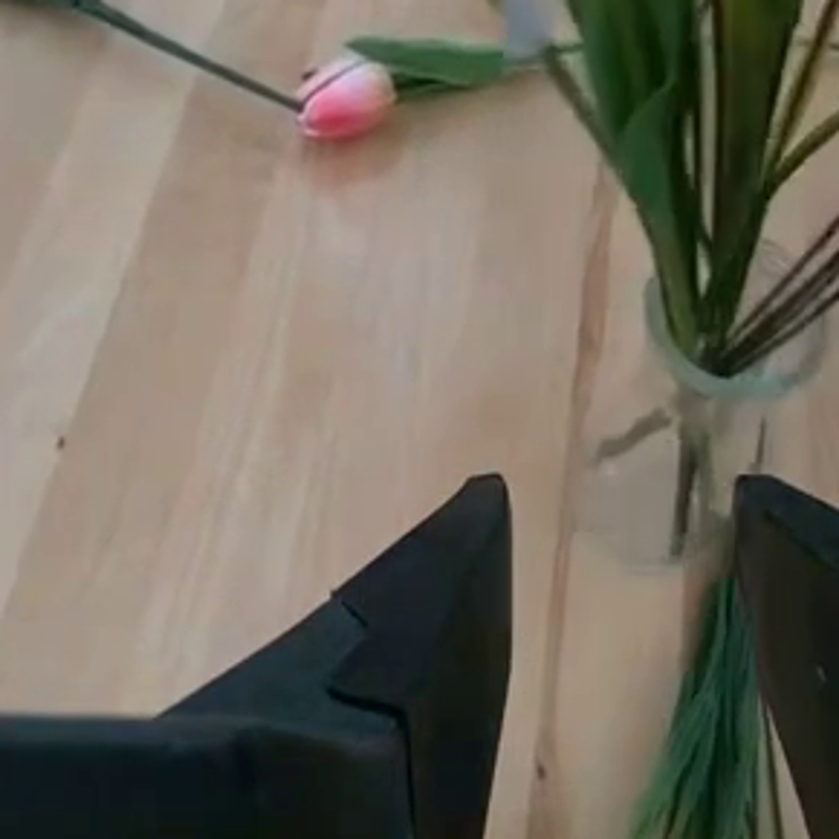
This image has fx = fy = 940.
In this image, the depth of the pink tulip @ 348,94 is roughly 40 centimetres.
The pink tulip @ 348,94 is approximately 4 centimetres in width.
